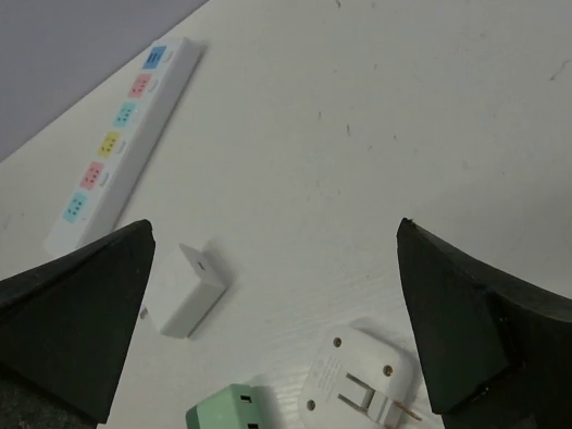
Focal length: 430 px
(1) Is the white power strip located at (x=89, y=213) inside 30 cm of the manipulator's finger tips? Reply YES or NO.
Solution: NO
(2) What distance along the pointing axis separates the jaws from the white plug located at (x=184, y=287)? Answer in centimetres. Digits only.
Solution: 6.6
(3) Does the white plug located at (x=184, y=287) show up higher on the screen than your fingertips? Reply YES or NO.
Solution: NO
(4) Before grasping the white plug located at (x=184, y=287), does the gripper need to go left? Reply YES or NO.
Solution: YES
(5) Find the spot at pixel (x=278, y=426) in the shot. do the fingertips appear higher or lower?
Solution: higher
